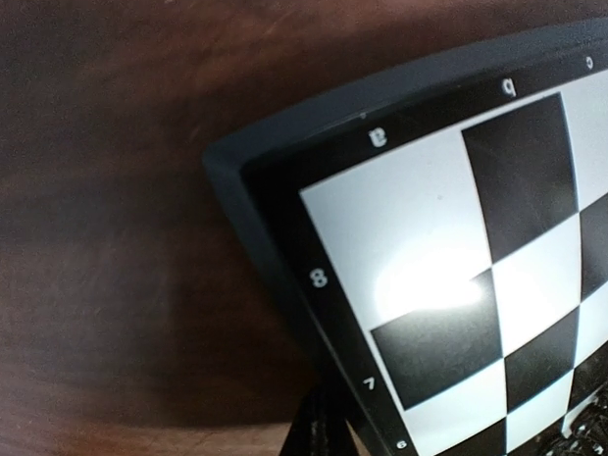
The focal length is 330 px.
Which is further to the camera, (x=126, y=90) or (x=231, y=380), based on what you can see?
(x=231, y=380)

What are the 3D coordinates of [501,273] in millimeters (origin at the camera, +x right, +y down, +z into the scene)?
(47, 11, 69)

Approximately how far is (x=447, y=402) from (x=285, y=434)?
54mm

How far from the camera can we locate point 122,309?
0.252 ft

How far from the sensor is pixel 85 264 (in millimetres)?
72

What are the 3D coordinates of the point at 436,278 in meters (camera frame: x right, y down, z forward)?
(0.029, 0.011, 0.068)

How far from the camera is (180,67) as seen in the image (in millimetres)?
63

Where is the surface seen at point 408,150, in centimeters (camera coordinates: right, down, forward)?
(2.0, -1.5, 6.1)

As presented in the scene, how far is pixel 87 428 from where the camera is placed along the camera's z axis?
0.088m

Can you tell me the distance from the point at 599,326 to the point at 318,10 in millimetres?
130

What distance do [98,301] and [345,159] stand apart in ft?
0.236

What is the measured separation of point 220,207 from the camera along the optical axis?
7.3cm

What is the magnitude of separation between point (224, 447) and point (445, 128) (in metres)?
0.116

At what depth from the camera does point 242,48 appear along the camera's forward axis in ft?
0.208

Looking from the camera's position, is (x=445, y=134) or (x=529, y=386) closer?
(x=445, y=134)

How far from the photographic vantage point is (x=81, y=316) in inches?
2.99

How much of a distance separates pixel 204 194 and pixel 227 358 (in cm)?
4.5

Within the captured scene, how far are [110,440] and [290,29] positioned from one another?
142mm

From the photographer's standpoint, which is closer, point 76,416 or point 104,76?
point 104,76

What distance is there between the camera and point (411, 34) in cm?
6.6

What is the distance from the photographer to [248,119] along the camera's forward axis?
0.068 meters
